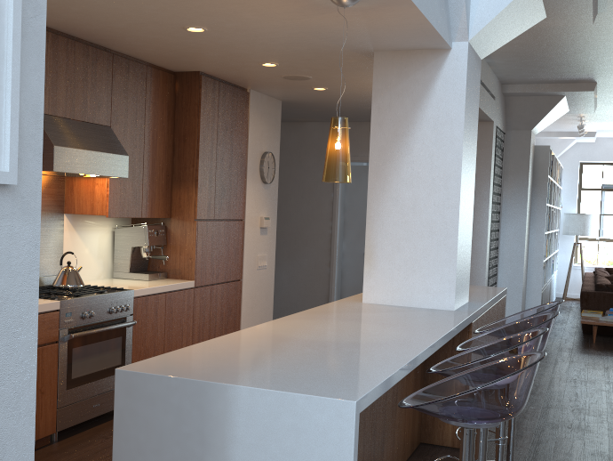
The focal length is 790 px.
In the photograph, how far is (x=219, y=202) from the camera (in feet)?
21.5

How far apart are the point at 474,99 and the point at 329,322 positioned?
2034 mm

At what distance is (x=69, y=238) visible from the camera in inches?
221

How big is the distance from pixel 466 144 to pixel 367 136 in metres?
4.17

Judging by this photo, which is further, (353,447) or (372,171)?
(372,171)

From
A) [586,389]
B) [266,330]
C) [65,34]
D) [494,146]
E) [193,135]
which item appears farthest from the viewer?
[494,146]

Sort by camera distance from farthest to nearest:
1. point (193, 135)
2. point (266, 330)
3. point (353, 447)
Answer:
point (193, 135) > point (266, 330) > point (353, 447)

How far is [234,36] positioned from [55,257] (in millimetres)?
2009

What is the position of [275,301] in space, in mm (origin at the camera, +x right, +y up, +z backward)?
(-378, -868, -9657)

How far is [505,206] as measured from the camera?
997 centimetres

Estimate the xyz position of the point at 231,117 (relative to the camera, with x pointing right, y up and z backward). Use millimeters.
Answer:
(-637, 951, -6668)

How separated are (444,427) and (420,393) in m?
2.24

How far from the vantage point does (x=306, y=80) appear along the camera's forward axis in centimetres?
643

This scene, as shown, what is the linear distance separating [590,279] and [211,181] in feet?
26.7

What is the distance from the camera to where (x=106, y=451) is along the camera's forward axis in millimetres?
4532

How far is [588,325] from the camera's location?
10311 millimetres

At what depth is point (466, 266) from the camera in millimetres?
5413

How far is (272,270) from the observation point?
25.2 feet

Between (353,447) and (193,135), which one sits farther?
(193,135)

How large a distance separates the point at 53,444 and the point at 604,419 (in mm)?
3932

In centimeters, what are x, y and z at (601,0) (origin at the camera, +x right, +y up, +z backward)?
(205, 159, -560)

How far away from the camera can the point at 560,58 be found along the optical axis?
25.1 ft

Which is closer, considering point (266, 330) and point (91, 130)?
point (266, 330)
